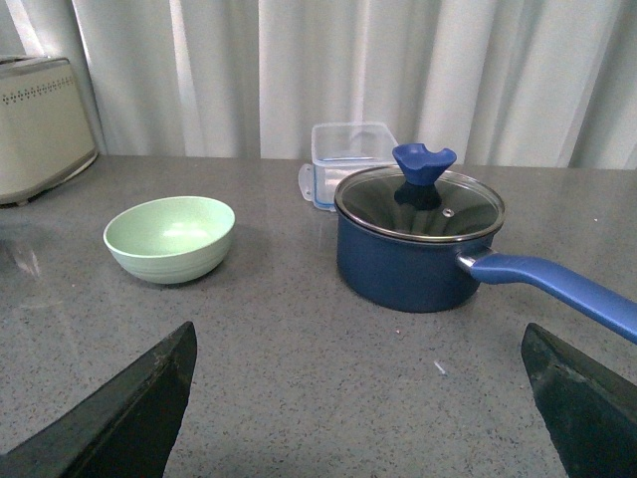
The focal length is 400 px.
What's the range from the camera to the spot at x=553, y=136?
0.732m

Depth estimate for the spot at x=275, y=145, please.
0.768m

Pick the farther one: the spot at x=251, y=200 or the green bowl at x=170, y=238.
the spot at x=251, y=200

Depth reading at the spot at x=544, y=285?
0.286m

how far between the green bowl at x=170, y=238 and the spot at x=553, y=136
0.694m

